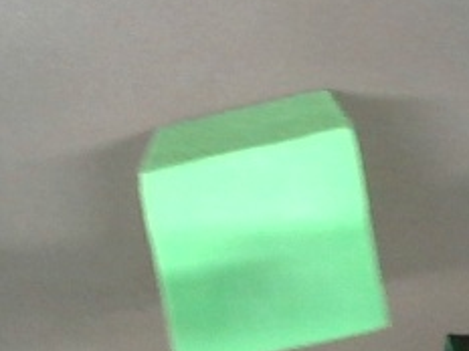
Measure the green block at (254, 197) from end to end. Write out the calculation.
Physical size ~ 7.6 cm
Edge pixels: (235, 110), (287, 349)
Apparent size = sqrt((287 - 235)**2 + (349 - 110)**2) = 245 px
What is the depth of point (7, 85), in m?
0.265
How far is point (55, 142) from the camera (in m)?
0.268
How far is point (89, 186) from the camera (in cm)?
27.1
